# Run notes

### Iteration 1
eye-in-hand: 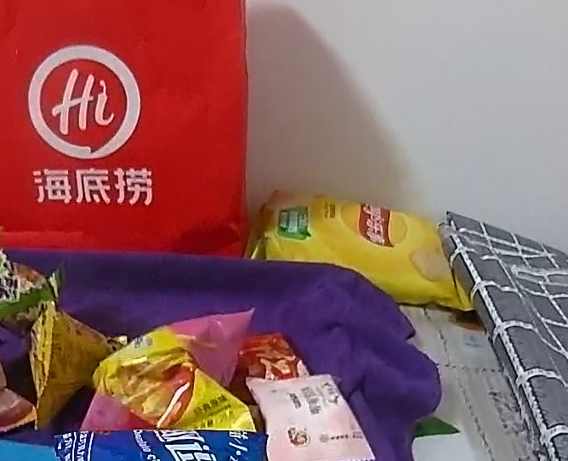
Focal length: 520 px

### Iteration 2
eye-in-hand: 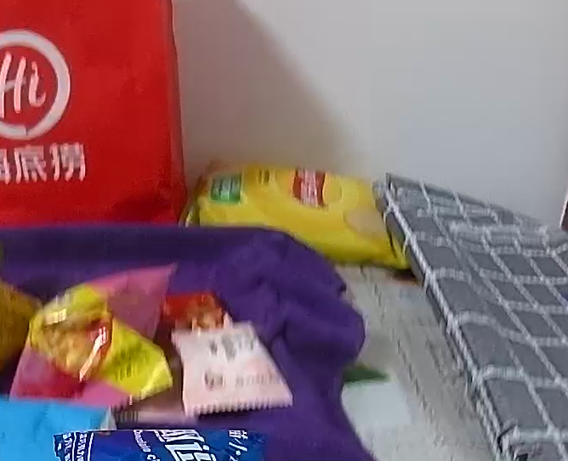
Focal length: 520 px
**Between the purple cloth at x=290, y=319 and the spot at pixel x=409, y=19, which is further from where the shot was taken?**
The spot at pixel x=409, y=19

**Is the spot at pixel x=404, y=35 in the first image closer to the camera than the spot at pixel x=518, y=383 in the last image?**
No

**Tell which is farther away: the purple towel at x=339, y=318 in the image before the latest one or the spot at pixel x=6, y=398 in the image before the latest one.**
The purple towel at x=339, y=318 in the image before the latest one

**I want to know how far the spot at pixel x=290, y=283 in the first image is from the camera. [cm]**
38.3cm

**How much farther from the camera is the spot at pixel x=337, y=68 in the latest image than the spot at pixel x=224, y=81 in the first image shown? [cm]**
15.3cm

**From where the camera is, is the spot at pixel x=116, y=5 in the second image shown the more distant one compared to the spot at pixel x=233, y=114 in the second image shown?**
No

